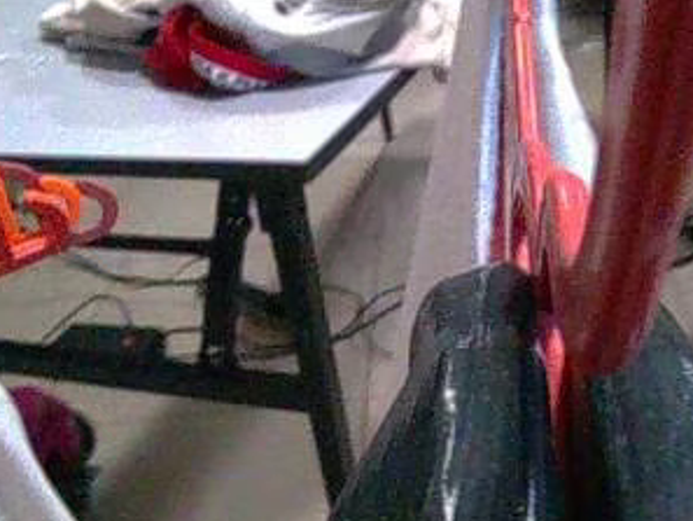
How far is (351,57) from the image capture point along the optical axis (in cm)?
73.7

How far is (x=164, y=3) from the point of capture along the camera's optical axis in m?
0.756

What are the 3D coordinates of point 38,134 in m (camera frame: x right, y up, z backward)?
(-0.237, 0.099, -0.765)

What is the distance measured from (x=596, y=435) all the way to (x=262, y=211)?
599 mm

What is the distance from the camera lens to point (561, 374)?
74mm

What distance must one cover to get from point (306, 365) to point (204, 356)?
0.116 metres

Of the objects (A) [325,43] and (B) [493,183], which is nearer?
(B) [493,183]

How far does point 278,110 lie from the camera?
720 millimetres

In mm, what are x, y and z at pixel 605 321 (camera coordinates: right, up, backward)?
(18, -4, -64)

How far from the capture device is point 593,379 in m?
0.068

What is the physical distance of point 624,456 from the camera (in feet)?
0.204

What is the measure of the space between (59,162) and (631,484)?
2.269 ft

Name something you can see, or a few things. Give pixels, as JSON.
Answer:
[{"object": "red hanger", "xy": [673, 8]}]

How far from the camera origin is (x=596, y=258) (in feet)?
0.201

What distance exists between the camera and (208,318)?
0.830 meters

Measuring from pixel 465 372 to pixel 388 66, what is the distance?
694 millimetres
